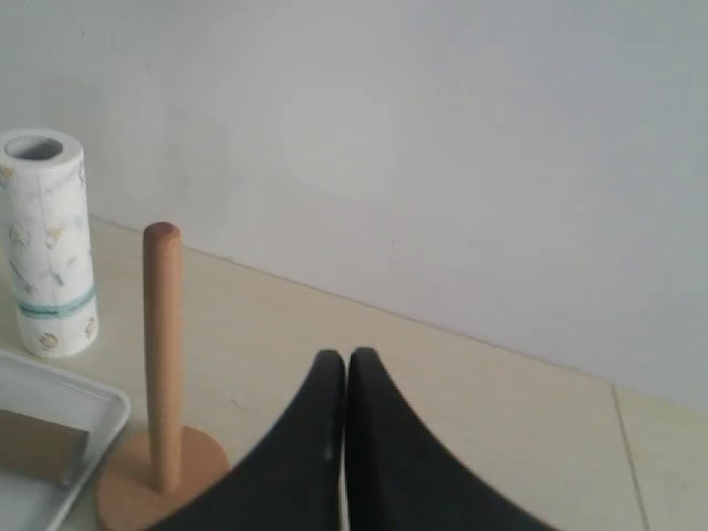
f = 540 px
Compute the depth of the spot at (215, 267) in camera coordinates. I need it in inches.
32.5 inches
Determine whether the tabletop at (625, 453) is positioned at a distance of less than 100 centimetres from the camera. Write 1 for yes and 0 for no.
1
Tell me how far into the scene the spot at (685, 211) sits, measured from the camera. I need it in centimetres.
62.3 centimetres
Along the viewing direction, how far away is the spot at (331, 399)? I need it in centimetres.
9.2 centimetres
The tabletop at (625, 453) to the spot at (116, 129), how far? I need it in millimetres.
794 millimetres
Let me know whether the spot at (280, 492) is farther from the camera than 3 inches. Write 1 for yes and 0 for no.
0
